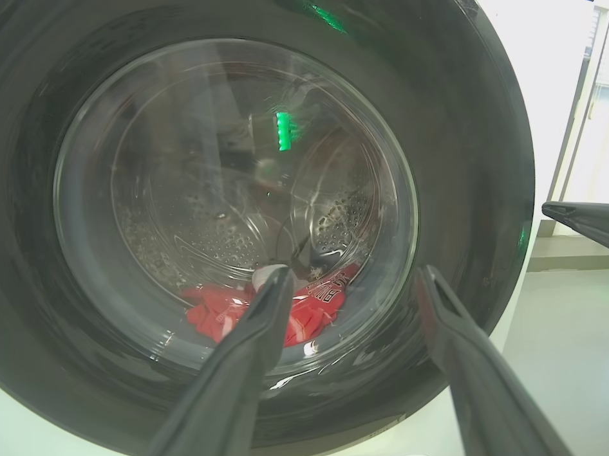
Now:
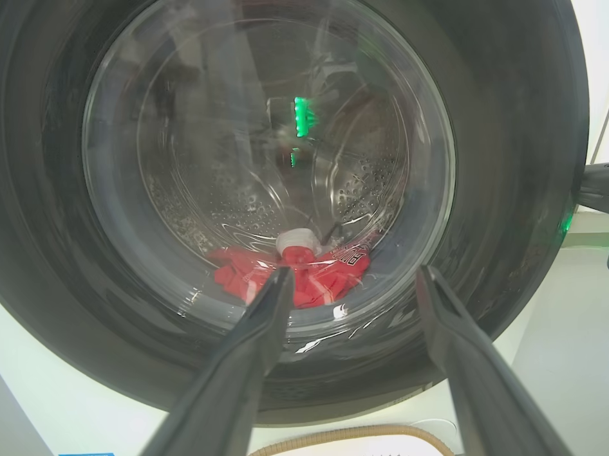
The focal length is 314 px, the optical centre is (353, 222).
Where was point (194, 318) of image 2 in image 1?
[167, 362]
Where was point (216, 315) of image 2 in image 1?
[189, 358]
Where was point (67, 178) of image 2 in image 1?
[40, 227]
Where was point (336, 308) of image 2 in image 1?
[306, 345]
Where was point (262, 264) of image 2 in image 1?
[237, 301]
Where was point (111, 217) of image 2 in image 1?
[83, 263]
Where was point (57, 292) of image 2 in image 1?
[26, 341]
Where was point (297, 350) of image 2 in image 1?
[272, 387]
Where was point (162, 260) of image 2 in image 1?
[134, 304]
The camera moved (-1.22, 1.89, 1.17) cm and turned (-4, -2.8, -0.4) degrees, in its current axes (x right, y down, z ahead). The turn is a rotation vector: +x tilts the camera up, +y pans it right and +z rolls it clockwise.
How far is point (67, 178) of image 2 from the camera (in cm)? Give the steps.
Match in image 1: (40, 227)
Lens distortion: too large to triangulate
Estimated depth ≈ 22.8 cm
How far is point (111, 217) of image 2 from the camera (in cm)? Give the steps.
Match in image 1: (83, 263)
Lens distortion: too large to triangulate
Estimated depth ≈ 25.7 cm
